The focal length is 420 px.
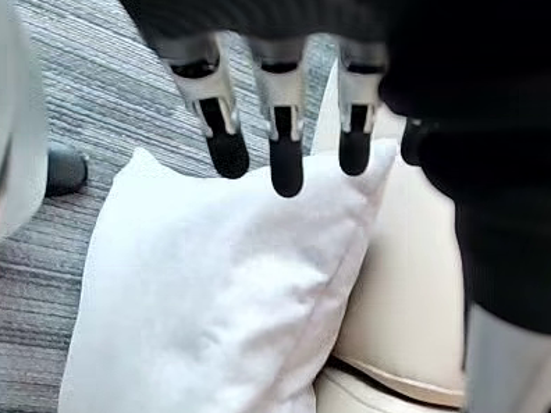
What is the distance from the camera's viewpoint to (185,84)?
0.424 ft

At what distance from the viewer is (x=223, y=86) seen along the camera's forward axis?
0.135 meters

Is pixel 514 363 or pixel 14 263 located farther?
pixel 14 263

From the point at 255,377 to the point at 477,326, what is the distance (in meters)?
0.242

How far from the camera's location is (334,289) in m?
0.307

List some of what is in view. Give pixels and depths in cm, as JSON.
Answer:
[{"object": "white cushion", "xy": [209, 356], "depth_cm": 28.8}]

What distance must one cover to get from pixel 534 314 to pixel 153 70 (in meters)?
0.646

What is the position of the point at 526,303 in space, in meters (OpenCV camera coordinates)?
(0.036, 0.014, 0.056)

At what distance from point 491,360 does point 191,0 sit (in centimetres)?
7.9

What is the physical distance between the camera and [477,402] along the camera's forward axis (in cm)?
7.2

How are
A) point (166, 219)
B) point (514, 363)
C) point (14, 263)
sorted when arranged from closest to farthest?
point (514, 363) → point (166, 219) → point (14, 263)

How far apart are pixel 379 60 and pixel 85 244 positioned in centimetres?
55.8

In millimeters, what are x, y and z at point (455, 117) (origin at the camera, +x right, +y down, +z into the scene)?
(24, -12, 56)

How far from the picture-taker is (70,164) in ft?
1.888

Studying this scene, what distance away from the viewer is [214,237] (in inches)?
12.58

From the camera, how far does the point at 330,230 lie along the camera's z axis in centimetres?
30.2

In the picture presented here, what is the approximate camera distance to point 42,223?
56.4cm

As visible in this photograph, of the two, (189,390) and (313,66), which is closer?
(189,390)
